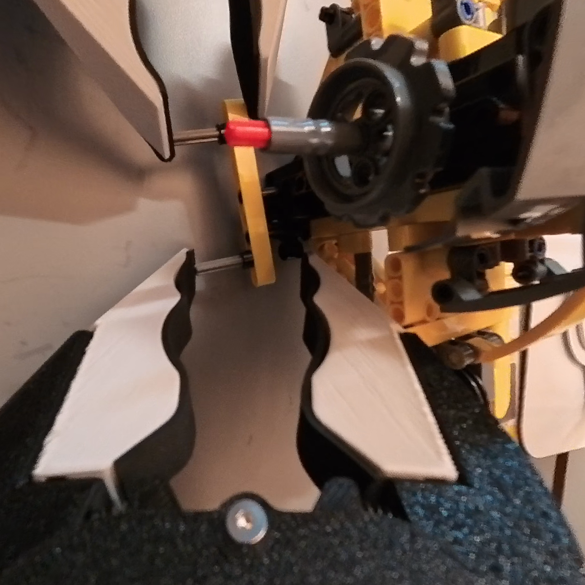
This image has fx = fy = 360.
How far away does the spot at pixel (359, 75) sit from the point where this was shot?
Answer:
around 7.6 cm
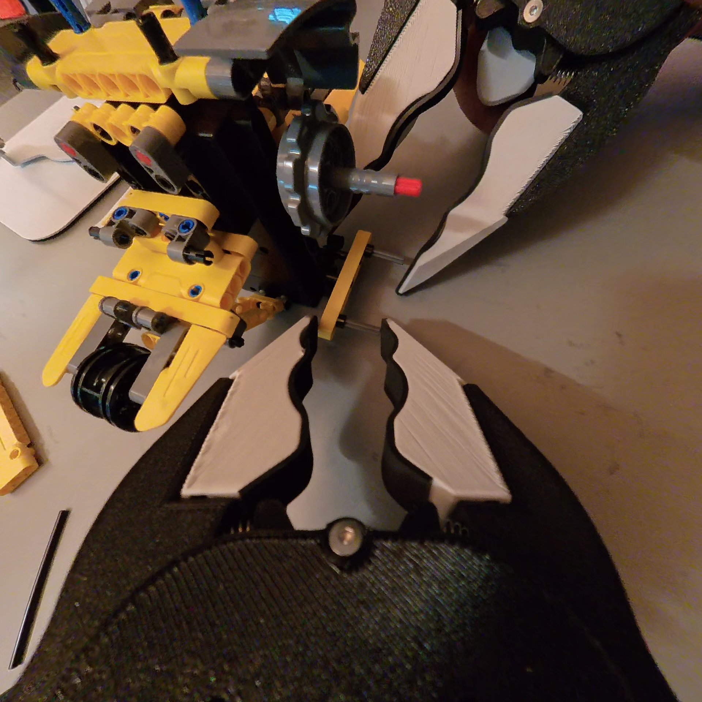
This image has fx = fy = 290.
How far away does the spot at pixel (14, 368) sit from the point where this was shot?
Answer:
around 20.2 cm
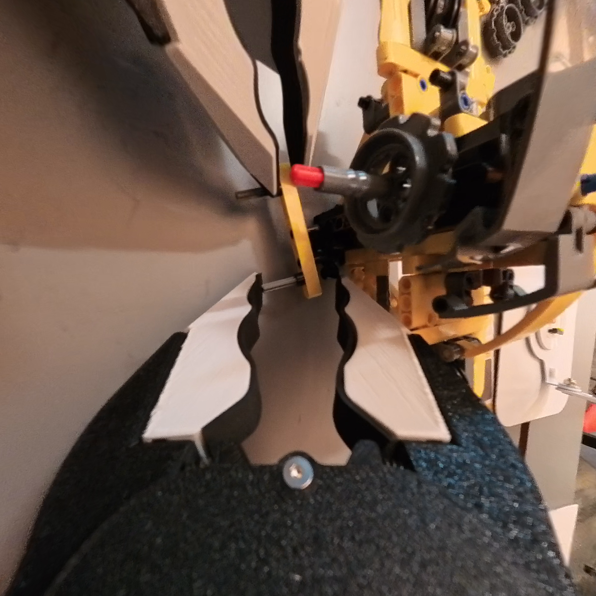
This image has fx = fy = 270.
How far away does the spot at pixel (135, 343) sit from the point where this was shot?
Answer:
around 13.2 cm
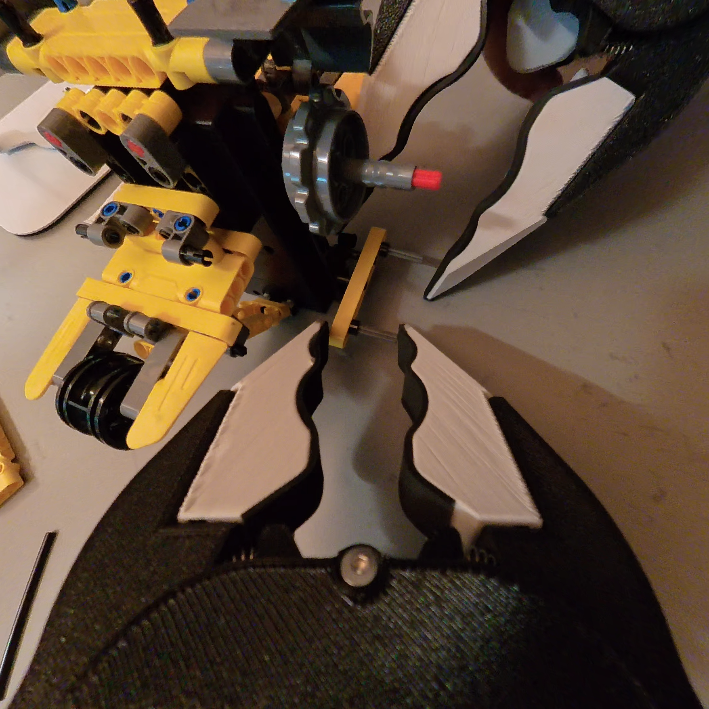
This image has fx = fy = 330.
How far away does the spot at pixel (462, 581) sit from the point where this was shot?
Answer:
around 4.9 cm
